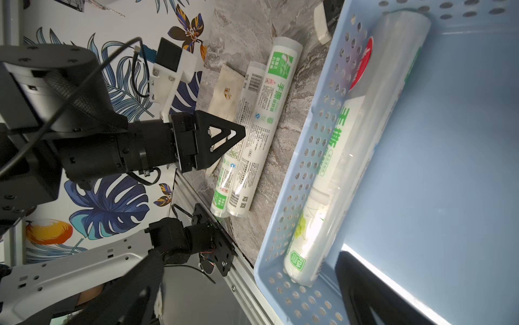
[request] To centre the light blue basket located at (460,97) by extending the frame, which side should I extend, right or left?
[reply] right
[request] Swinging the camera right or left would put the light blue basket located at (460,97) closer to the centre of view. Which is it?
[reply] right
